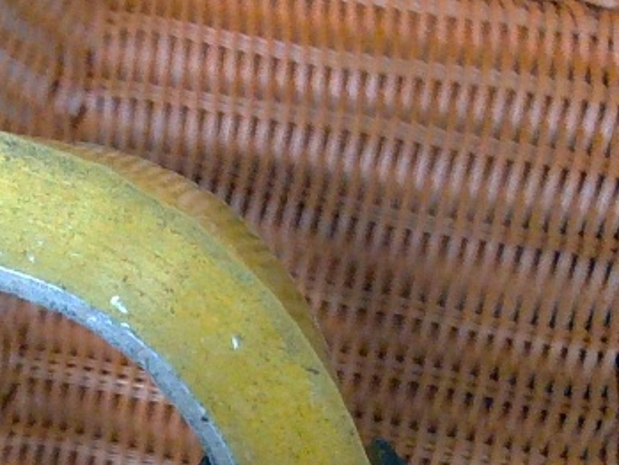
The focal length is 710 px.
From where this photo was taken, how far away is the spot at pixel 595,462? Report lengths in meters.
0.20 metres

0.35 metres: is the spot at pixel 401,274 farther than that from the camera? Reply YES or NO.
NO

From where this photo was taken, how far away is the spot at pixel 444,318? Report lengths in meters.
0.20 metres

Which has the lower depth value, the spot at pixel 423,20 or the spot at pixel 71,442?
the spot at pixel 71,442

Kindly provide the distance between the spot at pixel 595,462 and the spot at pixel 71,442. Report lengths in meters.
0.14 metres

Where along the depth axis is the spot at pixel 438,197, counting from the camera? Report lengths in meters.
0.21 metres

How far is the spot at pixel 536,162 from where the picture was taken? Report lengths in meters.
0.21 metres

